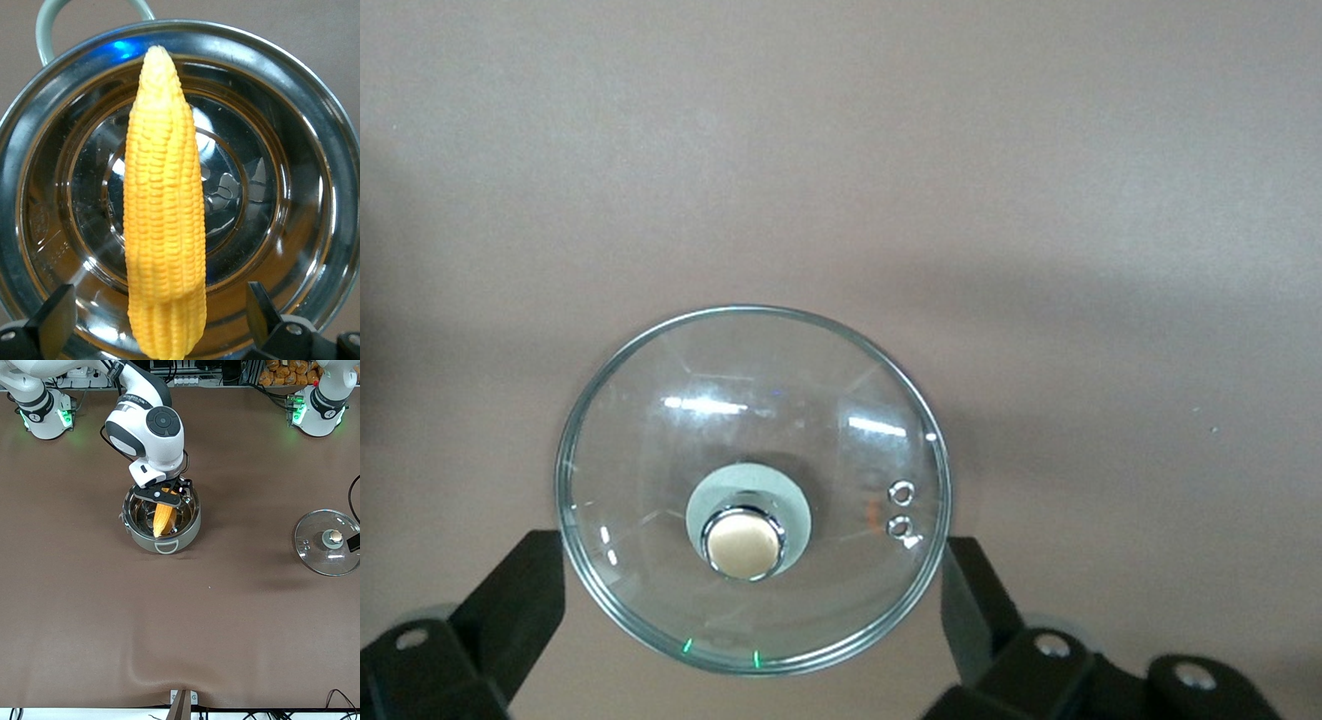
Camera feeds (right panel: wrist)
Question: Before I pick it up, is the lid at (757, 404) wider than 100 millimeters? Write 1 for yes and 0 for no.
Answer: 1

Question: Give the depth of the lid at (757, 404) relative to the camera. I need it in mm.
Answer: 384

